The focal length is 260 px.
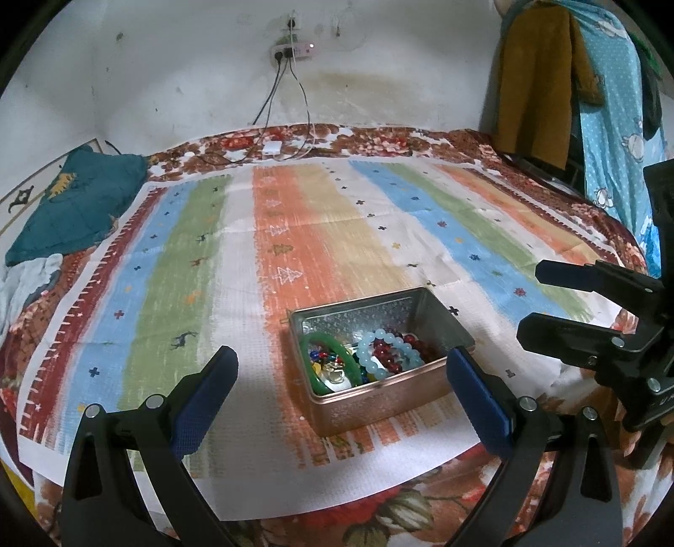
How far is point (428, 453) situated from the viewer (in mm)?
178

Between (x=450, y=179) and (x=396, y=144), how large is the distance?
1.168ft

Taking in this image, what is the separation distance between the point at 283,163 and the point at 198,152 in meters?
0.43

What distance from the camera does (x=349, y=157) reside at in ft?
2.83

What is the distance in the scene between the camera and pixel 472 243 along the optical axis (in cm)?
46.3

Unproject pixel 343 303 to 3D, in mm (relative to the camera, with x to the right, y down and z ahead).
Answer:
(1, 23, 236)

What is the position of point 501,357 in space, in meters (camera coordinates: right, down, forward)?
(0.185, 0.091, 0.248)

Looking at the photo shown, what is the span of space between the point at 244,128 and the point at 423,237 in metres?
0.96

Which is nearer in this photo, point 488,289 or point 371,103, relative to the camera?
point 488,289

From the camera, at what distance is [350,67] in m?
0.88

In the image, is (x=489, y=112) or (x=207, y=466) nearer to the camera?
(x=207, y=466)

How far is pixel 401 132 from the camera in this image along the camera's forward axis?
3.542 feet

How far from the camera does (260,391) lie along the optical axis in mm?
222

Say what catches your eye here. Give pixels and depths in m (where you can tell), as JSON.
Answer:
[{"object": "floral bedsheet", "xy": [404, 505]}, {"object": "striped mat", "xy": [294, 235], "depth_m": 0.450}, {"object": "copper-coloured metal tin", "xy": [379, 402], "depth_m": 0.179}, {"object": "green bangle", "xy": [334, 343]}, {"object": "teal cushion", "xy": [71, 202]}, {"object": "pale blue bead bracelet", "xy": [394, 338]}]

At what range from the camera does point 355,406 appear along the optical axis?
0.561 ft

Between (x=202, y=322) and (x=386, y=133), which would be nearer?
(x=202, y=322)

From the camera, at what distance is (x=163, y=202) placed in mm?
571

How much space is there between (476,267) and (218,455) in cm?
44.0
